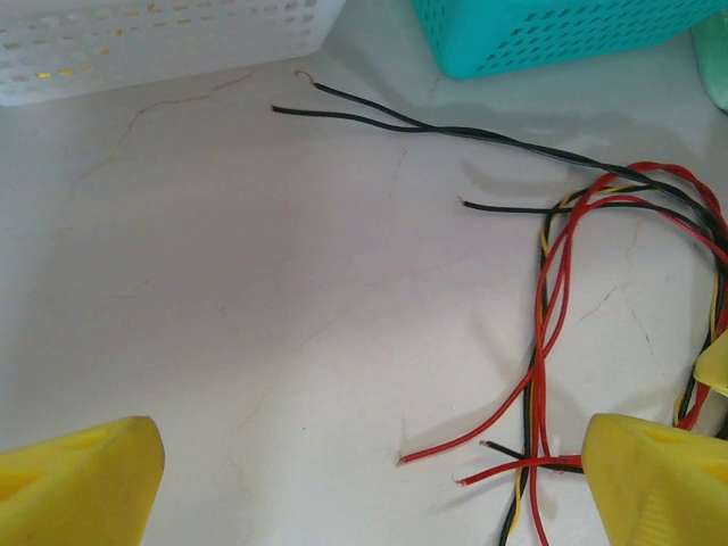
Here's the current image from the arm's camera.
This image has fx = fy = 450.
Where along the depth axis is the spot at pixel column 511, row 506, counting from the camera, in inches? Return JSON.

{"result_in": 9.1}

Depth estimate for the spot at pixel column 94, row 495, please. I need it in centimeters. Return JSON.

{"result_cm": 7.4}

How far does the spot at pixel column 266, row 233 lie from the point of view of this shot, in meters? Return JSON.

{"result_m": 0.253}

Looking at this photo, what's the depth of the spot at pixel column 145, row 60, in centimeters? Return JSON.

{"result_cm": 22.7}

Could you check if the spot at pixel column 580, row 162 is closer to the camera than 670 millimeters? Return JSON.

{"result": true}

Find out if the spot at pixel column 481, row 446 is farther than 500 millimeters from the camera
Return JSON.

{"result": false}

